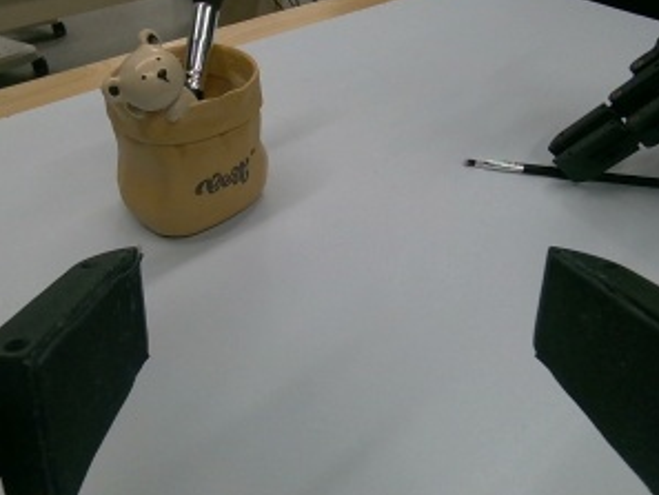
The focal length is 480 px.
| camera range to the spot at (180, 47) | 25.6 cm |
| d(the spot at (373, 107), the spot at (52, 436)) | 34.7 cm |
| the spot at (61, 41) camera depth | 183.0 cm |
